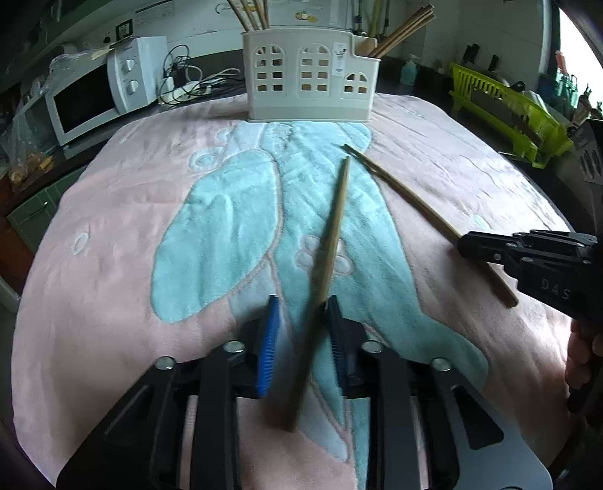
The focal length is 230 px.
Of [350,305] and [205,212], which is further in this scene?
[205,212]

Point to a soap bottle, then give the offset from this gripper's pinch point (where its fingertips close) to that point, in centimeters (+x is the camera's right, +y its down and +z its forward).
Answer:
(409,72), offset (47.5, -80.4, 62.0)

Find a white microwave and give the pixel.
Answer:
(98, 102)

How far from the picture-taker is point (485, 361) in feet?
0.331

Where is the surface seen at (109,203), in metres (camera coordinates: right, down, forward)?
(-0.212, -0.044, 0.184)

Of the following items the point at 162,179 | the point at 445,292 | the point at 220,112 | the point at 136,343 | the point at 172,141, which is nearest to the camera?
the point at 136,343

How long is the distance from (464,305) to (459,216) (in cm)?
9.9

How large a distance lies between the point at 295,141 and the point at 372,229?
15.5cm

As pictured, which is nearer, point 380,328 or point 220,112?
point 380,328

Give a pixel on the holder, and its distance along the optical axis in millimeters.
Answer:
[309,87], 272 millimeters

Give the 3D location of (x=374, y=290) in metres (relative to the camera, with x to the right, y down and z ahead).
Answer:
(0.044, 0.029, 0.138)

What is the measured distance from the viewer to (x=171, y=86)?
1.663ft

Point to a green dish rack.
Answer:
(509, 109)

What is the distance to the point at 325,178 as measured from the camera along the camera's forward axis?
0.209 metres

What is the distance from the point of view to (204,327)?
117 mm

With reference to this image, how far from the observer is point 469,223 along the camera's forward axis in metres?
0.182

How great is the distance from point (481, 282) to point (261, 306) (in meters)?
0.163

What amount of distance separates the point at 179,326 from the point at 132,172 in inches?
8.77

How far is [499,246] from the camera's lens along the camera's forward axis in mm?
120

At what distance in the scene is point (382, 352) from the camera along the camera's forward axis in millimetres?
73

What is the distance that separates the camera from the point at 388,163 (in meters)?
0.235
